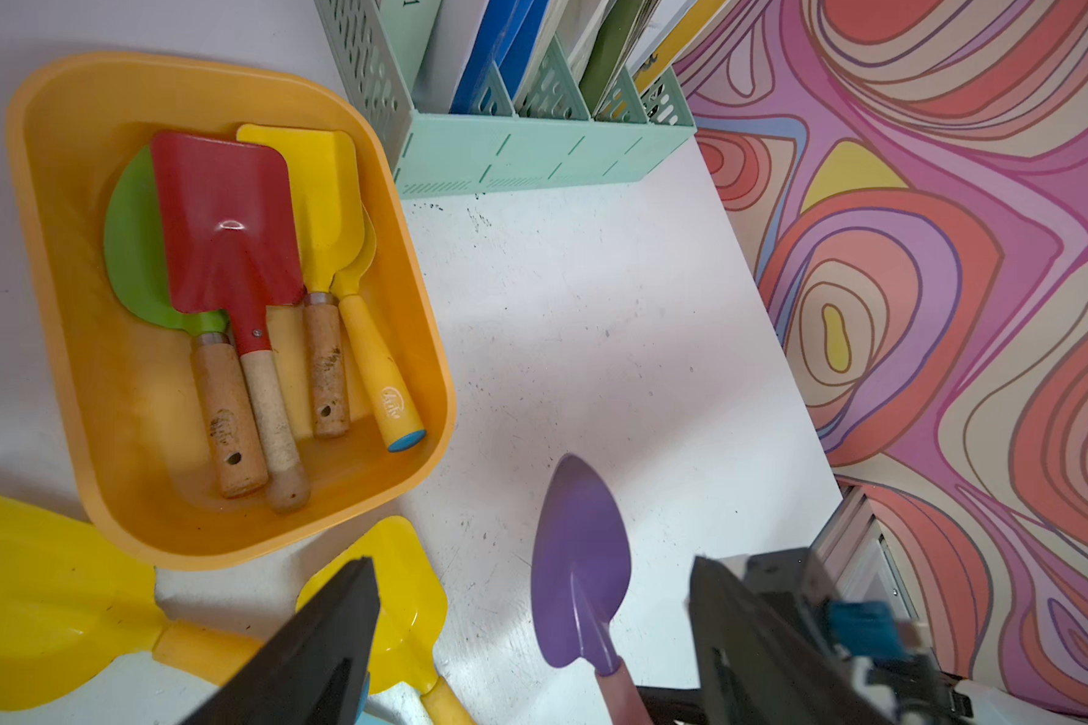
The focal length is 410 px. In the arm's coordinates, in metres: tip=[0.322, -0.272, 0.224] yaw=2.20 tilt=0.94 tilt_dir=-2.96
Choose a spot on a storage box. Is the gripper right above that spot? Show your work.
Storage box: at (55, 277)
Where the gripper would land: (369, 538)
Gap right in the picture ≈ -0.152 m
Gap up in the picture ≈ 0.104 m
Picture right, in the arm's axes = (cos(yaw), sin(yaw)) = (cos(2.20), sin(2.20)) = (-0.589, 0.808)
Picture up, in the arm's axes = (-sin(yaw), cos(yaw)) = (-0.808, -0.589)
Move = gap right * picture right + gap up * picture up = -0.152 * (-0.589, 0.808) + 0.104 * (-0.808, -0.589) = (0.005, -0.184) m
New position = tip + move = (0.322, -0.272) + (0.005, -0.184) = (0.327, -0.456) m
Distance to move = sqrt(0.005^2 + (-0.184)^2) = 0.184 m
Lined up (within 0.02 m)? 0.184 >= 0.02, so no
